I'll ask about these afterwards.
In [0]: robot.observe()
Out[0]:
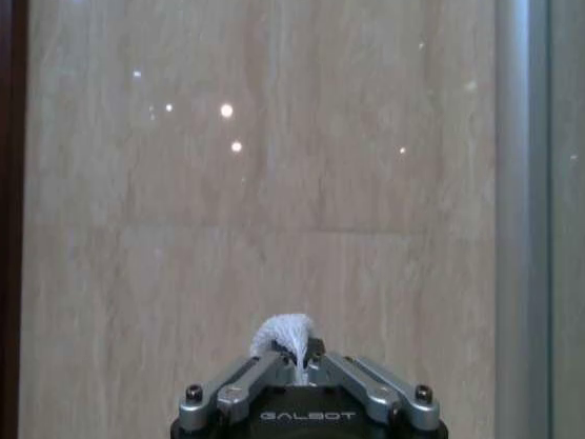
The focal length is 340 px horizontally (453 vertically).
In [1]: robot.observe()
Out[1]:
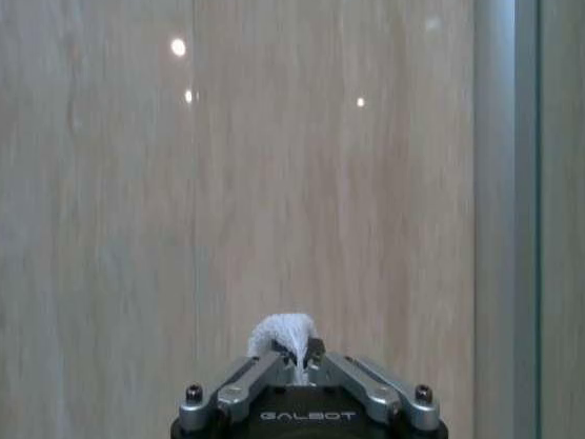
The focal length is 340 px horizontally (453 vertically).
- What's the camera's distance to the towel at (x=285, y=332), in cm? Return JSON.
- {"result_cm": 19.1}
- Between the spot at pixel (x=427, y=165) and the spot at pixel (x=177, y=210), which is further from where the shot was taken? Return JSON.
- {"result": "spot at pixel (x=427, y=165)"}
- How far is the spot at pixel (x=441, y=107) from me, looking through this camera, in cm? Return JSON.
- {"result_cm": 31.7}
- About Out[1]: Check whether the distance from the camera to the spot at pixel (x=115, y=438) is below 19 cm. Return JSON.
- {"result": false}
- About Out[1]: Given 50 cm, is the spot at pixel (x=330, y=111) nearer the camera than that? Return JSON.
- {"result": true}
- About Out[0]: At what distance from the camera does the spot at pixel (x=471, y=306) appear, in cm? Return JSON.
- {"result_cm": 38.0}
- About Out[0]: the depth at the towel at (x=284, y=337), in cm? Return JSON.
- {"result_cm": 18.9}
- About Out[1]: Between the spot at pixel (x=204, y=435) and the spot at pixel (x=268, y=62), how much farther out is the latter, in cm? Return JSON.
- {"result_cm": 17.0}
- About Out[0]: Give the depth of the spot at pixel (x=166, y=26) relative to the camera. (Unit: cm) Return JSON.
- {"result_cm": 36.7}
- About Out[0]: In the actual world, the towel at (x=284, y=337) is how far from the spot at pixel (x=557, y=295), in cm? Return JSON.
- {"result_cm": 30.8}
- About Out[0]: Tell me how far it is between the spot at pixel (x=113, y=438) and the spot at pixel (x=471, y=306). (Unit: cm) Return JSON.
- {"result_cm": 39.7}
